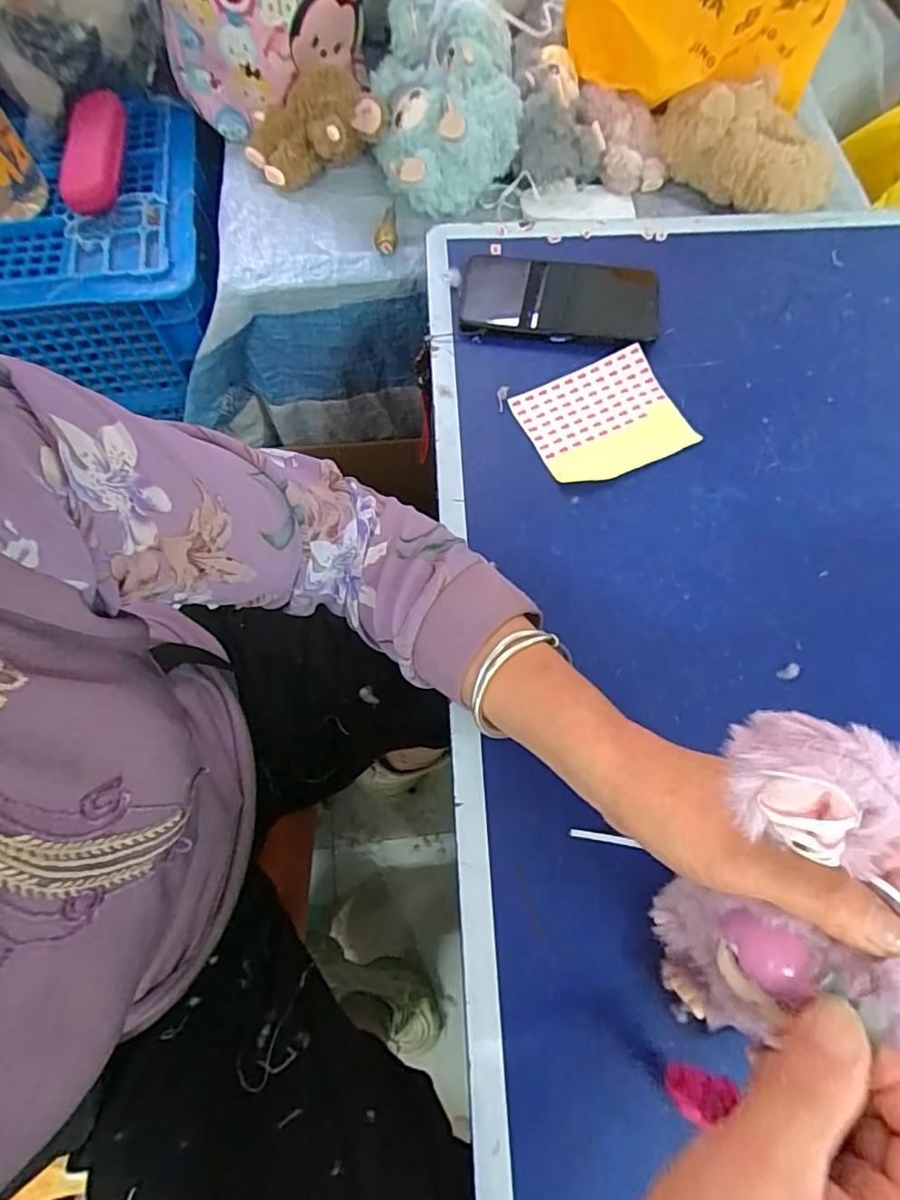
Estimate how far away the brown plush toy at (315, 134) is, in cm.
55.1
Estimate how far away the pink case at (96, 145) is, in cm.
54.0
